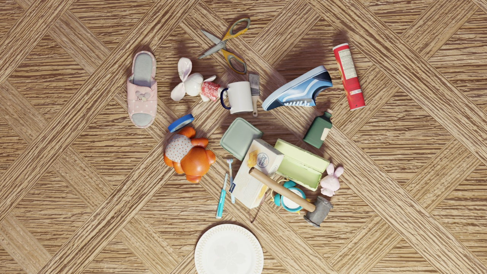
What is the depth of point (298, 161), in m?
1.134
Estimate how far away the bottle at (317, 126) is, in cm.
115.7
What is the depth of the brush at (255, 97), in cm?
120.4
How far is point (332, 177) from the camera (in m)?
1.139
